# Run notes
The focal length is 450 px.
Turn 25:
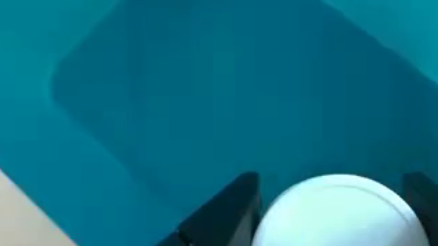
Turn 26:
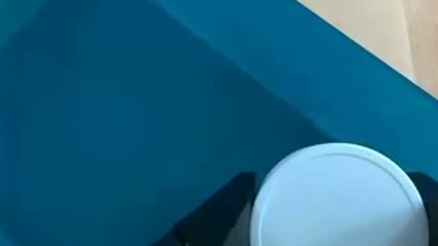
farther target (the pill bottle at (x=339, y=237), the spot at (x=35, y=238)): spot at (x=35, y=238)
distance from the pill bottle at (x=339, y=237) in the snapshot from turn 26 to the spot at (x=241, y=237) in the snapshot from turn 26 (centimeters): 1.9
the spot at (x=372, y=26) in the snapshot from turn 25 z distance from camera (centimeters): 17.6
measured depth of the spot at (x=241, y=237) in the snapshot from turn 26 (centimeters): 8.1
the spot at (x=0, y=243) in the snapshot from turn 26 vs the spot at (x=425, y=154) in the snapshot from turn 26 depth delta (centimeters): 7.1
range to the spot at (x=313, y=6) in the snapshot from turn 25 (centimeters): 18.7
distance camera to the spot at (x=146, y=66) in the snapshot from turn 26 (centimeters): 19.2
